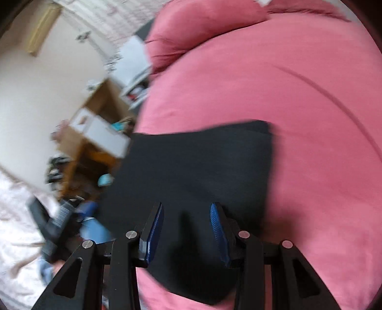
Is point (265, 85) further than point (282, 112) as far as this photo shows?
Yes

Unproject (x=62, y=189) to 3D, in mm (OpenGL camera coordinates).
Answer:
(-991, -237, -821)

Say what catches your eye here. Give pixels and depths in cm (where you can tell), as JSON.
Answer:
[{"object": "bedspread", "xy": [299, 117], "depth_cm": 18.8}, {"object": "broad flat panel", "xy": [197, 171]}]

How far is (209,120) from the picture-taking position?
0.295 metres

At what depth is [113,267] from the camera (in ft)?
0.152

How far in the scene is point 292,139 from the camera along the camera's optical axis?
0.183 metres

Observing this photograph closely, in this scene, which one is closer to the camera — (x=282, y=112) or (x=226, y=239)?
(x=226, y=239)

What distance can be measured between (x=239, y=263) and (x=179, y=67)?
73.1 cm

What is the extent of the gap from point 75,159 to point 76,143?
0.222 m

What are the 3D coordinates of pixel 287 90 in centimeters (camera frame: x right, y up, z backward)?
(17.8, 12.5, -22.0)

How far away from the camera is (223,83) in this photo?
0.338 metres

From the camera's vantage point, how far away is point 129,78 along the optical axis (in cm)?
151.1

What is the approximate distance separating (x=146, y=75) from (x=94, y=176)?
1172mm

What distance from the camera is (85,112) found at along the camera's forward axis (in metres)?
1.174

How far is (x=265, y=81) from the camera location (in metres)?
0.264

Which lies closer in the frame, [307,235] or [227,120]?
[307,235]

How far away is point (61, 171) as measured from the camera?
97.9cm

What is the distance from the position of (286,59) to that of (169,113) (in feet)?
1.153
